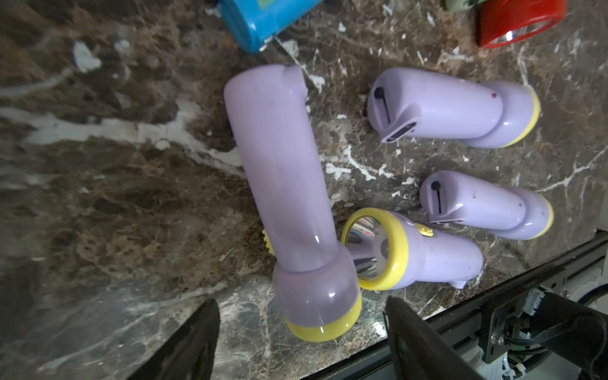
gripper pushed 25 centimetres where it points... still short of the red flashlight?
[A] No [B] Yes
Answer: A
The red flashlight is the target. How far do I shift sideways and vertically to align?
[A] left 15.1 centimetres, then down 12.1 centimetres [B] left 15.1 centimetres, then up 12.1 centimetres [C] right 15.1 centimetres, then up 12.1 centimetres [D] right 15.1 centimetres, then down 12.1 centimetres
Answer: C
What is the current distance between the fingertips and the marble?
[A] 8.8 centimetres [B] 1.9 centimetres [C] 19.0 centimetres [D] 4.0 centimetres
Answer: A
